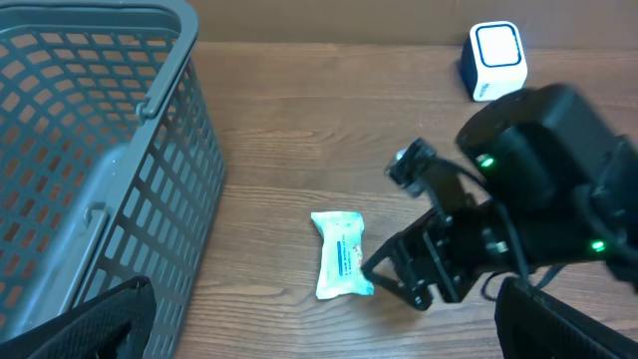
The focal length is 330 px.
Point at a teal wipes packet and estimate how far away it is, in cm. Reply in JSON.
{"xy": [340, 224], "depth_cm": 47.6}
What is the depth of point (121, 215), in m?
0.26
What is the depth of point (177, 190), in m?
0.36
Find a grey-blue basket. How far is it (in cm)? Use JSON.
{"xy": [103, 139], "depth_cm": 54.7}
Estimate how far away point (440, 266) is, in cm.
25.7
